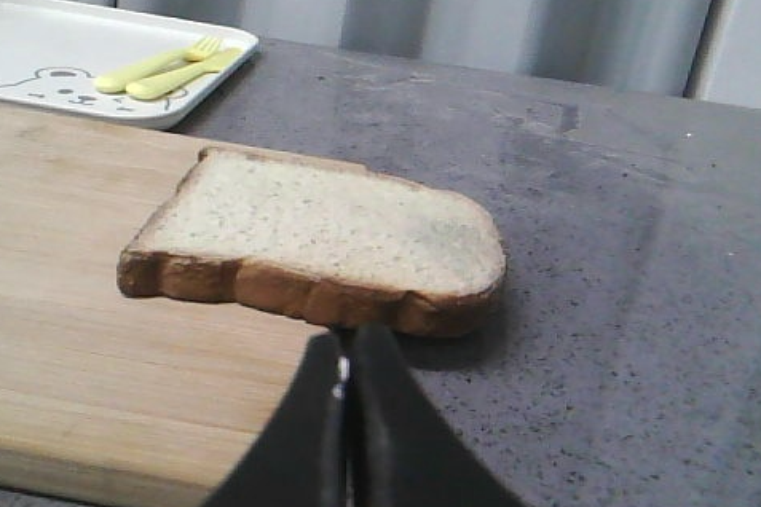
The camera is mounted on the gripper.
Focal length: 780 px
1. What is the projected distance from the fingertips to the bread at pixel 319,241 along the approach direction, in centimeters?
17.6 cm.
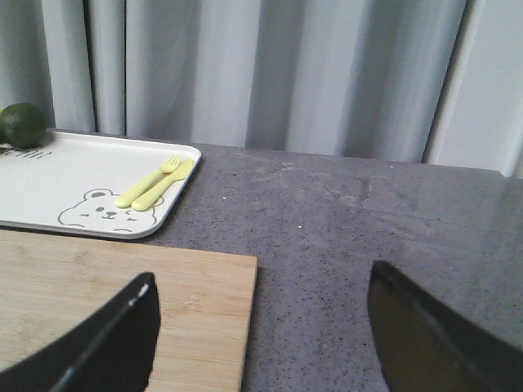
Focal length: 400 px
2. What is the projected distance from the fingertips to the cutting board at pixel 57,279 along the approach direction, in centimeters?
21.8 cm.
